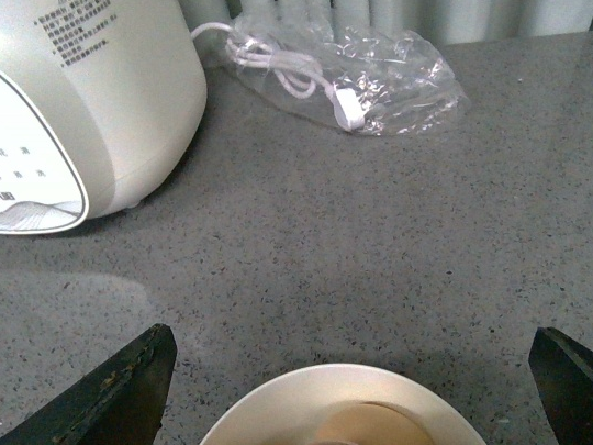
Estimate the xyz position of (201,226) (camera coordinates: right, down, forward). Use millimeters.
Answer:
(-69, 3, 320)

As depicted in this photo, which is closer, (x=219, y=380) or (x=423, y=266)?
(x=219, y=380)

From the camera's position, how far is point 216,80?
1.584 feet

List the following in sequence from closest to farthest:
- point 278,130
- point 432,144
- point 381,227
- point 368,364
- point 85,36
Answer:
1. point 368,364
2. point 85,36
3. point 381,227
4. point 432,144
5. point 278,130

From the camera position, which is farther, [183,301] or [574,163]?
[574,163]

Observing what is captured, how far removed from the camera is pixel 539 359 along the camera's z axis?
95 mm

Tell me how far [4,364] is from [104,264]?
0.083 meters

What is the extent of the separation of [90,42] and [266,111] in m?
0.191

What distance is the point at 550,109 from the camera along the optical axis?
1.178 feet

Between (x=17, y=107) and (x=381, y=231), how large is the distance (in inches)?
8.73

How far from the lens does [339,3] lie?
44.6 centimetres

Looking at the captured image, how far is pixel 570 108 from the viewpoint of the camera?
0.356 metres

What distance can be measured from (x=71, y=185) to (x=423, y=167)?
0.242 metres

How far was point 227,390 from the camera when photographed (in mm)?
225

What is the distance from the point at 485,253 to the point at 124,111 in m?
0.242

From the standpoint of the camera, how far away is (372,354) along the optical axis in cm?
22.7

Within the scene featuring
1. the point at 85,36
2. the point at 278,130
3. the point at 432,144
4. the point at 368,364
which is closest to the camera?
the point at 368,364

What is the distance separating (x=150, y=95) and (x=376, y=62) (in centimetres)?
18.0

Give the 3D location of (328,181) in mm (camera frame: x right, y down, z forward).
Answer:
(25, -31, 335)

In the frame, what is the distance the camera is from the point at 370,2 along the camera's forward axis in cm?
44.8

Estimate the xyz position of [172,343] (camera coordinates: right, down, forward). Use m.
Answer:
(-0.029, 0.028, 0.102)

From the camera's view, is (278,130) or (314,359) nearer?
(314,359)

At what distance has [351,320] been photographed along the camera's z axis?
0.801 ft
